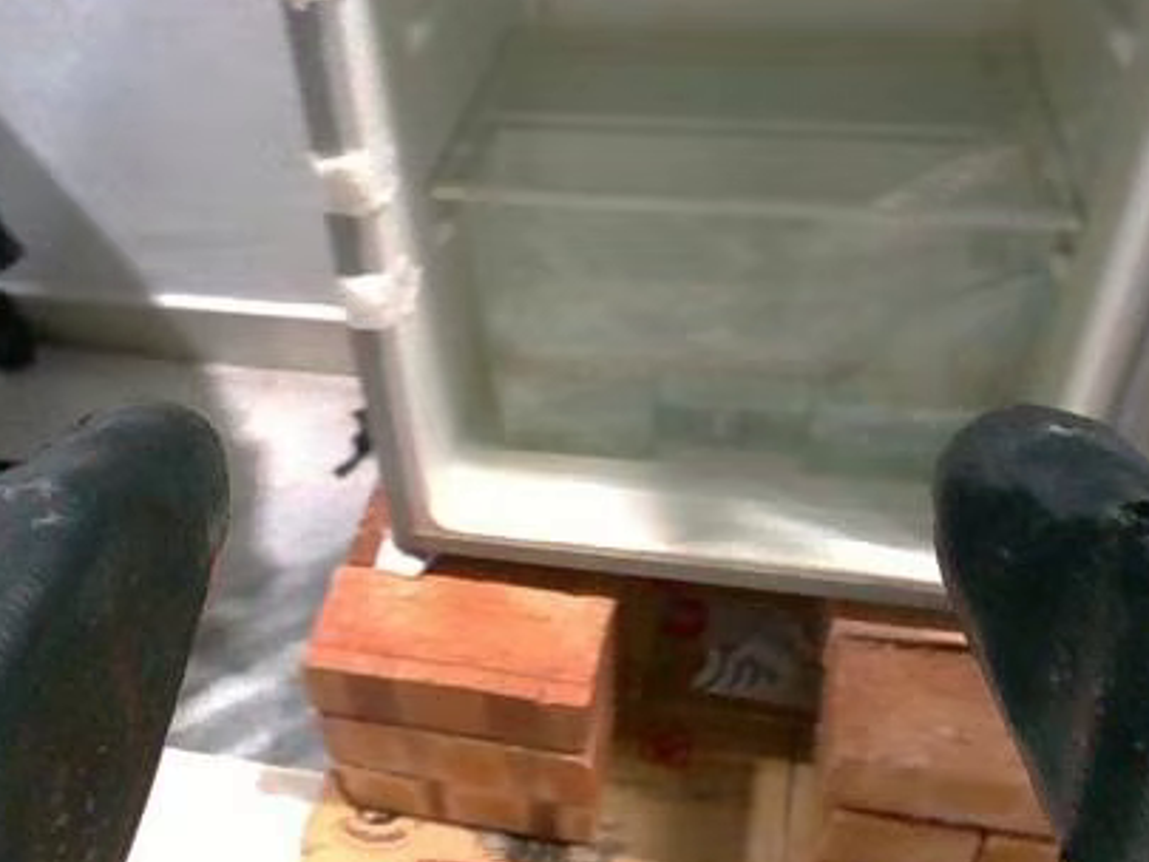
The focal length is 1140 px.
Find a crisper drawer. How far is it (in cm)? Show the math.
Location: (835, 347)
Opposite edges: (484, 331), (1031, 353)
Size in pixels = √((1031 - 484)² + (353 - 331)²) = 547 px
Physical size ≈ 35.1 cm
Depth = focal length · physical size / size in pixels = 1140 · 35.1 / 547 = 73.2 cm
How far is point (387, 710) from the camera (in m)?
0.795
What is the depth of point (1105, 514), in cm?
7.6
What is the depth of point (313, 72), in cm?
57.3
